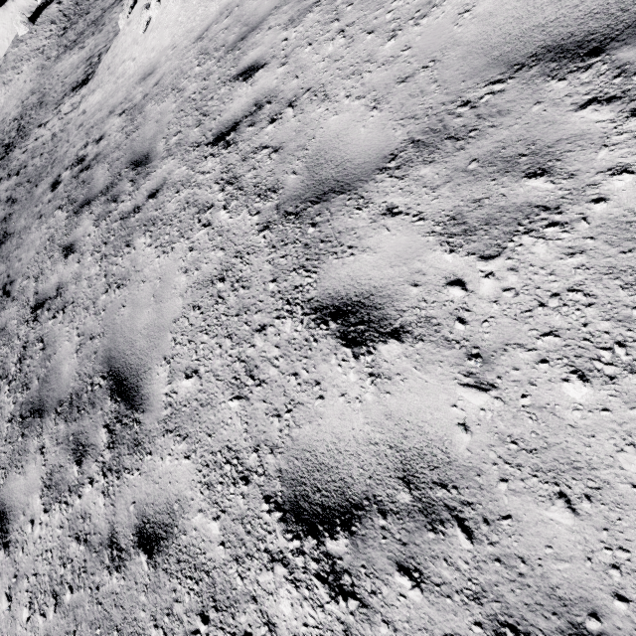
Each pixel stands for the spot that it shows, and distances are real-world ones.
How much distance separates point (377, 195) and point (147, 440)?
2573 mm

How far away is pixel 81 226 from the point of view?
559 centimetres

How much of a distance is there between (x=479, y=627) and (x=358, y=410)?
923mm

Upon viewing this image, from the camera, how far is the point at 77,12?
4712cm

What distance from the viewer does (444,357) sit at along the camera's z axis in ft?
5.16

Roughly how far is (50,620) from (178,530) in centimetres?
143

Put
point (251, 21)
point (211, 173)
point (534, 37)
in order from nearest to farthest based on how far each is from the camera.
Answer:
point (534, 37), point (211, 173), point (251, 21)

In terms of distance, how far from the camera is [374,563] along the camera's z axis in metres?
1.43

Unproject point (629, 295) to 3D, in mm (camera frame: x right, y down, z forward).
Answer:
(1255, -90, 1281)

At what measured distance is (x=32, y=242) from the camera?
22.6 feet

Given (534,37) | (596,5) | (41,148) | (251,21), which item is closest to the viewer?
(596,5)

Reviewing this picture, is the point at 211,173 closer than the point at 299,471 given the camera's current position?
No

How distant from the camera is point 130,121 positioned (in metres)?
6.73

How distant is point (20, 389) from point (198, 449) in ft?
12.1

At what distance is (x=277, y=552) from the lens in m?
1.68

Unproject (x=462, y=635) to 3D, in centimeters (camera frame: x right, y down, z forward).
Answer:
(54, 120, 120)

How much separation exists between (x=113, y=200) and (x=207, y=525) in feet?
17.5

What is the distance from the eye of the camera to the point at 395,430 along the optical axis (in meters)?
1.58

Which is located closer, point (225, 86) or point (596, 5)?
point (596, 5)

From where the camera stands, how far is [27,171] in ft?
43.7

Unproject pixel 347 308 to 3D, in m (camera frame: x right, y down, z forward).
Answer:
(0.18, -0.06, 1.98)

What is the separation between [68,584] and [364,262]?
3.27 metres

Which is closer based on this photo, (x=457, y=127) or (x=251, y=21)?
(x=457, y=127)
